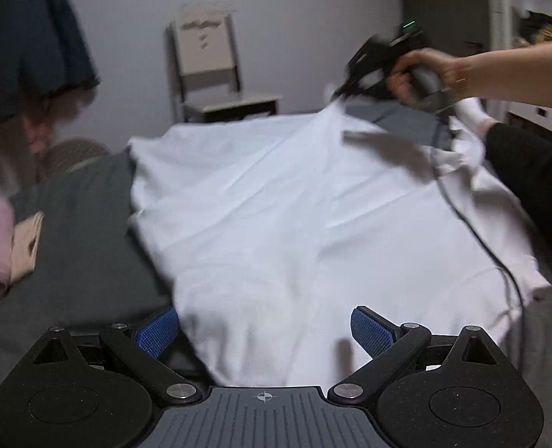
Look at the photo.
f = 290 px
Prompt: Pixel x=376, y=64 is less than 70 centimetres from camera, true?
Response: yes

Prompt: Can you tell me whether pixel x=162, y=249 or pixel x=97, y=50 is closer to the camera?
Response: pixel x=162, y=249

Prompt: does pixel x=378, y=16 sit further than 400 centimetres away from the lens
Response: no

